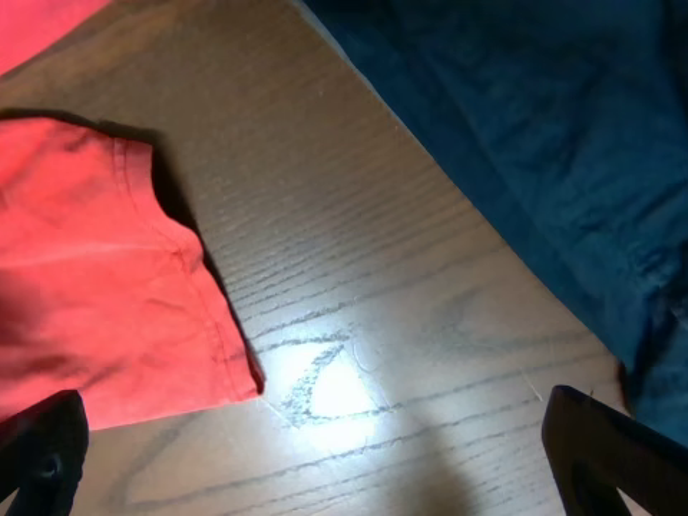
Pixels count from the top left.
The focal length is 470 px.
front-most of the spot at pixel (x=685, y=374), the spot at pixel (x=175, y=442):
the spot at pixel (x=685, y=374)
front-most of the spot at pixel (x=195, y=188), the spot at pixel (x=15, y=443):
the spot at pixel (x=15, y=443)
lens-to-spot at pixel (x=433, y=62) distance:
21.4 cm
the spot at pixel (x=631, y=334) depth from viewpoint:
24.3 cm
